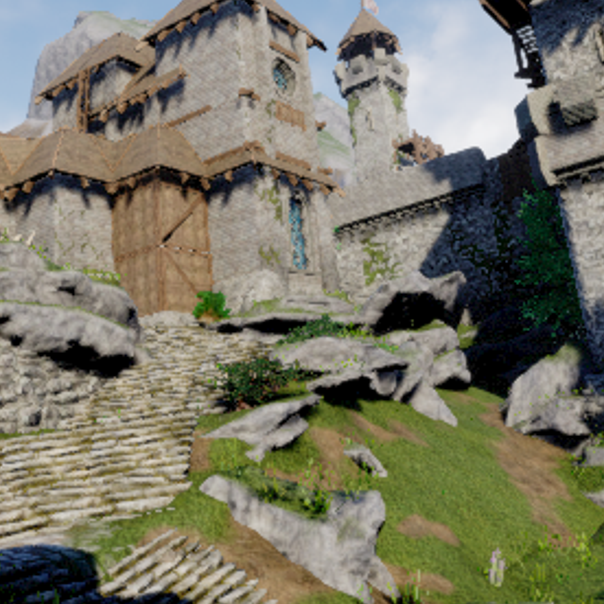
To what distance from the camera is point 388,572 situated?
1450 centimetres

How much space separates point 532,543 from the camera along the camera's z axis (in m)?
18.5

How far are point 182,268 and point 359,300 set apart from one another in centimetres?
1825

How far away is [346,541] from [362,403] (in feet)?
29.2

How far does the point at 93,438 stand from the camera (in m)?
17.3

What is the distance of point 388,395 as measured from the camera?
945 inches

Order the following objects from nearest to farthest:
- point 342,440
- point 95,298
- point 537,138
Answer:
point 342,440, point 95,298, point 537,138

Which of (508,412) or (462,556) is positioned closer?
(462,556)

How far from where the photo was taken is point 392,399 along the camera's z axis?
2468 centimetres

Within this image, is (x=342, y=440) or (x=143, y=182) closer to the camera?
(x=342, y=440)

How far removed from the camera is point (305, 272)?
113 ft

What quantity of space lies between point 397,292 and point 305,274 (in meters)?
4.77

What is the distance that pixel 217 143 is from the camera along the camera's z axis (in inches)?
1363

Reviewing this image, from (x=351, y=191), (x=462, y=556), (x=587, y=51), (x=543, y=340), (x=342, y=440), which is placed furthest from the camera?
(x=351, y=191)

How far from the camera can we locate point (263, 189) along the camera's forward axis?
33322 millimetres

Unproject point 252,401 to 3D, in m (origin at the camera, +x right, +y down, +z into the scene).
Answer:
(-1.19, 2.58, 19.96)

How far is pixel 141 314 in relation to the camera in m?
32.2

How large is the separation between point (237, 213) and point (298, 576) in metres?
22.2

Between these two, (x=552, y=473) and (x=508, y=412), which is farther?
(x=508, y=412)

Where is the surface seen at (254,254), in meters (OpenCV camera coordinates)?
(-1.96, -2.30, 32.62)

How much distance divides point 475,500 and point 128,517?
968 centimetres

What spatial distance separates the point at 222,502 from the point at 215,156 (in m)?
22.8

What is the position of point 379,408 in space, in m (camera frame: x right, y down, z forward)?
(2.66, 3.34, 23.25)
